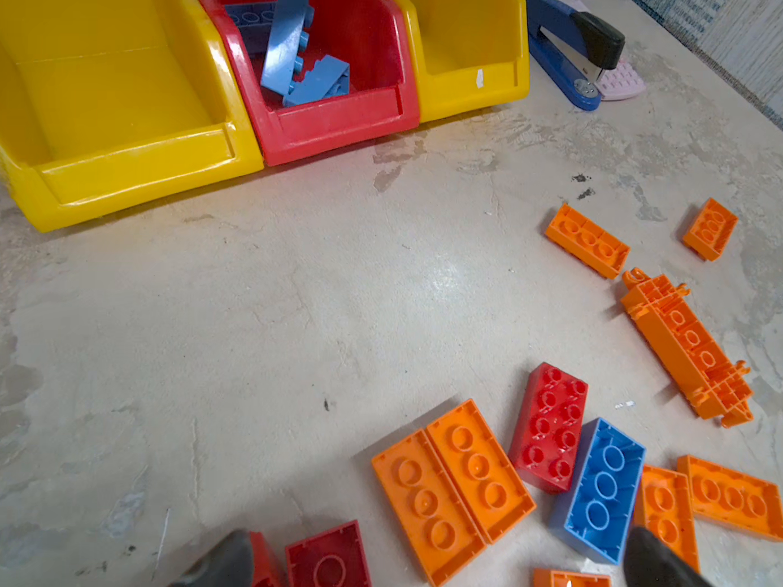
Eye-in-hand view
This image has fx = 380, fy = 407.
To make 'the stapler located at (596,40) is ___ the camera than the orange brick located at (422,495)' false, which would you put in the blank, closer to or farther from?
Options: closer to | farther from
closer to
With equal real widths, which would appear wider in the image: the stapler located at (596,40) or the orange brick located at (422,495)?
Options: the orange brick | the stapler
the orange brick
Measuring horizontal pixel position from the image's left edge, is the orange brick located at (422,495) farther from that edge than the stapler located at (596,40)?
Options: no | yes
no
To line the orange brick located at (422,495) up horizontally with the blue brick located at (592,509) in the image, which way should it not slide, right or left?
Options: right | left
left
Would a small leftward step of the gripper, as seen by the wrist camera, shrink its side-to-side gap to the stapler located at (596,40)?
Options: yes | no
no
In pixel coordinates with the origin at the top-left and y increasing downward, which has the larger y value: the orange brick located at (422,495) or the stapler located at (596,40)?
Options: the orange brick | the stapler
the orange brick
